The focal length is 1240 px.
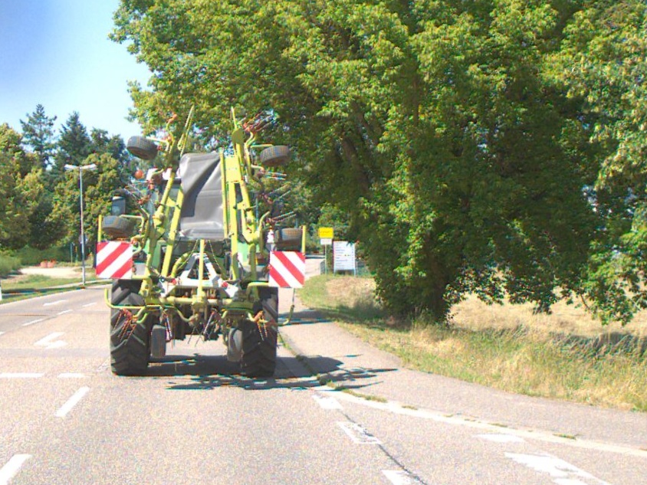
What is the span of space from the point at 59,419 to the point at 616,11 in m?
17.6

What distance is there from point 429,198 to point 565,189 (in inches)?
126

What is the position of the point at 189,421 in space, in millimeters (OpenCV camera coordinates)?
(-1274, 1628, 11692)

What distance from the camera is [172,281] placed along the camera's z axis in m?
14.9

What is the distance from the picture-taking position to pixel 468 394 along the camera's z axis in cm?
1439

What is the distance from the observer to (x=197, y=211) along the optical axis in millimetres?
14461

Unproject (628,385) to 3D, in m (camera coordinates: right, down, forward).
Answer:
(3.68, 1.65, 15.35)

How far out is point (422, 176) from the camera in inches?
978

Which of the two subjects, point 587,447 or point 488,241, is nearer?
point 587,447

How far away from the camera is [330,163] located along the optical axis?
3145cm

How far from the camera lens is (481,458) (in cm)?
996

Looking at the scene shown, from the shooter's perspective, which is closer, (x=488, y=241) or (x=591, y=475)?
(x=591, y=475)

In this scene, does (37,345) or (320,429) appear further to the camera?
(37,345)

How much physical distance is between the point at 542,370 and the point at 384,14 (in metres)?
8.12

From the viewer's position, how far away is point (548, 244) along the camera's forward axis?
33013mm

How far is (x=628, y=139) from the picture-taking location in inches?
759

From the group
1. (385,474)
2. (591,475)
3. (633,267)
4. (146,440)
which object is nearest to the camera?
(385,474)

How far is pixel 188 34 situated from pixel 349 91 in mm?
7983

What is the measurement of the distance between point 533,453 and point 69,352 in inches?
444

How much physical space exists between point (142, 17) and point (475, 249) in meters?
10.7

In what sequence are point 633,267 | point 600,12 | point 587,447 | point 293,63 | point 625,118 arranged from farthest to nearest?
point 293,63
point 600,12
point 633,267
point 625,118
point 587,447

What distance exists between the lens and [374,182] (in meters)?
28.0

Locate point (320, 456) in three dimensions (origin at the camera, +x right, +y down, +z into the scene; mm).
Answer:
(-30, 1620, 9822)
